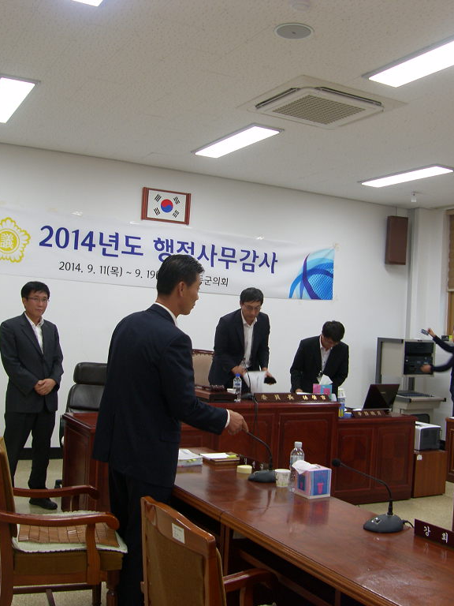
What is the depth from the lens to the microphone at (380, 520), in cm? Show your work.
Edges: (338, 459), (376, 533)
True size across the view ≈ 32.2 cm
Size in the image = √((376 − 338)² + (533 − 459)²) = 83 px
Focal length ≈ 650 px
Depth = focal length × true size ÷ size in the image = 650 × 32.2 ÷ 83 = 252.2 cm
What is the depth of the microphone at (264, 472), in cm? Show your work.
Edges: (256, 435), (258, 483)
True size across the view ≈ 22.9 cm
Size in the image = √((258 − 256)² + (483 − 435)²) = 48 px
Depth = focal length × true size ÷ size in the image = 650 × 22.9 ÷ 48 = 310.1 cm
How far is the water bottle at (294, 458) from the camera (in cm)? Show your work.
Edges: (295, 441), (292, 488)
True size across the view ≈ 22.2 cm
Size in the image = √((295 − 292)² + (488 − 441)²) = 47 px
Depth = focal length × true size ÷ size in the image = 650 × 22.2 ÷ 47 = 307.0 cm
